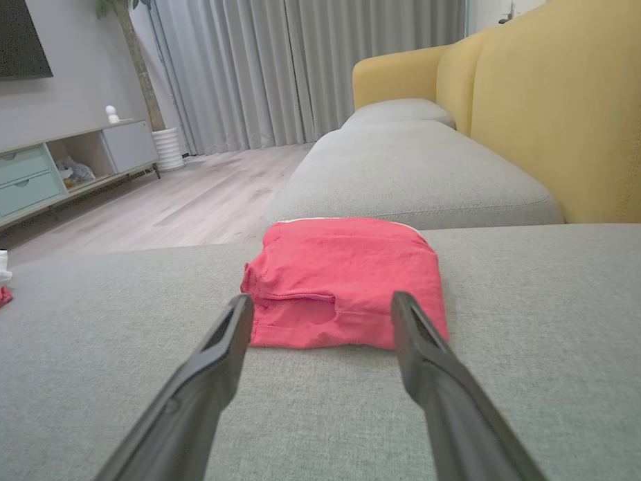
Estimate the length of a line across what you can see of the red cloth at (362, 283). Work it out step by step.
True size ≈ 15.3 cm
Endpoints: (241, 283), (440, 283)
Size in pixels = 440 - 241 = 199 px
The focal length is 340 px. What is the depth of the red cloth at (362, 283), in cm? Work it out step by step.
Depth = focal length × true size / size in pixels = 340 × 15.3 / 199 = 26.1 cm
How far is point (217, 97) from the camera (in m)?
3.540
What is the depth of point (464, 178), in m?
0.647
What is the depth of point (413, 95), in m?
2.469
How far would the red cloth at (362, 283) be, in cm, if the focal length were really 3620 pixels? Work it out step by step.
Depth = focal length × true size / size in pixels = 3620 × 15.3 / 199 = 278.3 cm
